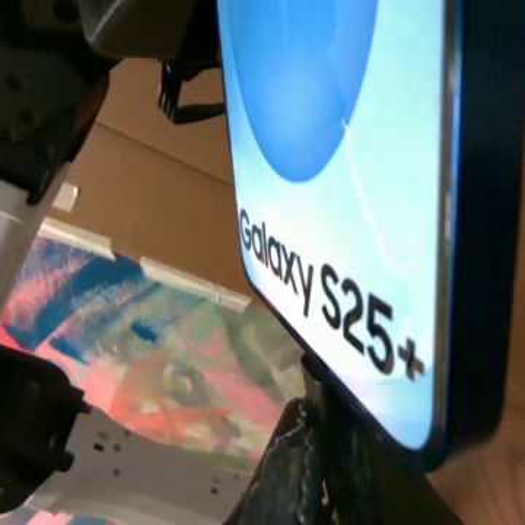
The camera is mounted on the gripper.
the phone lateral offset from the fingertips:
Right 0.6 cm
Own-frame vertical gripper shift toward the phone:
Up
